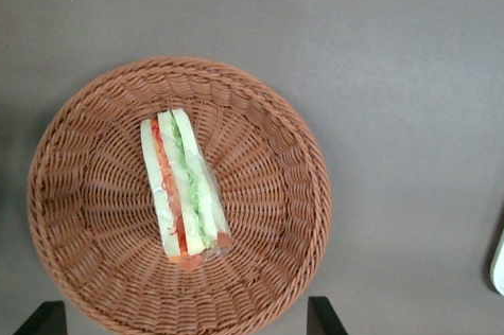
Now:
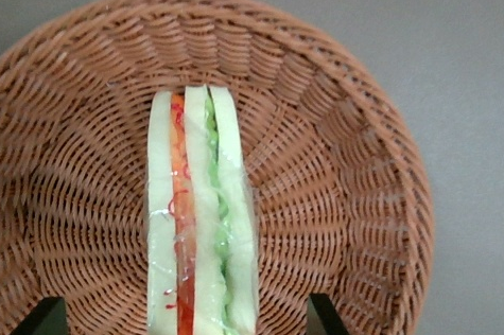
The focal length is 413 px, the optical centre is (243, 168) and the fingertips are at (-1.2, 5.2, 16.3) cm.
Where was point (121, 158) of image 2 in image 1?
[131, 165]
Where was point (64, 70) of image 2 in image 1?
[85, 122]
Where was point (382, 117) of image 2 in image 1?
[275, 104]
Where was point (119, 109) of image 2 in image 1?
[122, 136]
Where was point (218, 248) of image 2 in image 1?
[191, 200]
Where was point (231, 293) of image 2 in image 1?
[202, 221]
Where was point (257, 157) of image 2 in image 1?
[212, 144]
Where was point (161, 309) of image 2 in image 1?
[168, 235]
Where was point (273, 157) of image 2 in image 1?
[222, 142]
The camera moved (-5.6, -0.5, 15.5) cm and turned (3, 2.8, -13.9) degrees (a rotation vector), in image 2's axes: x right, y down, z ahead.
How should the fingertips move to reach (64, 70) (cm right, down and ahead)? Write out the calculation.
Same point in image 1: (85, 122)
Lens distortion: small
Corrected for the turn = (85, 122) rotated by (-3, -2.8, 13.9) degrees = (76, 103)
Disparity in y = 103 - 70 = 33 px
Pixels from centre = 103 - 168 = -65 px
Depth = (focal length × move down - pixels from centre × move ahead) / disparity = (413 × (-0.5) - (-65) × 15.5) / 33 = (-206.5 - (-1007.5)) / 33 = 801 / 33 = 24.3 cm
Right of the camera ≈ -10.7 cm
Down from the camera ≈ -5.9 cm
Offset = (right, down, depth) - fingertips = (-10.7, -5.9, 24.3) - (-1.2, 5.2, 16.3) = (-9.5, -11.1, 8.0) cm
Between the fingers? no
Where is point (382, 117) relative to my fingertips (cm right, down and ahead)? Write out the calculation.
Same point in image 1: (275, 104)
Lens distortion: small
Corrected for the turn = (275, 104) rotated by (-3, -2.8, 13.9) degrees = (267, 133)
Disparity in x = 267 - 382 = -115 px
Pixels from centre = 267 - 243 = 24 px
Depth = (focal length × move right - pixels from centre × move ahead) / disparity = (413 × (-5.6) - 24 × 15.5) / (-115) = (-2312.8 - 372) / (-115) = -2684.8 / (-115) = 23.3 cm
Right of the camera = (x - centre x) × depth / focal length = (382 - 243) × 23.3 / 413 = 7.8 cm
Down from the camera = (y - centre y) × depth / focal length = (117 - 168) × 23.3 / 413 = -2.9 cm
Offset = (right, down, depth) - fingertips = (7.8, -2.9, 23.3) - (-1.2, 5.2, 16.3) = (9.0, -8.1, 7.0) cm
Between the fingers? no
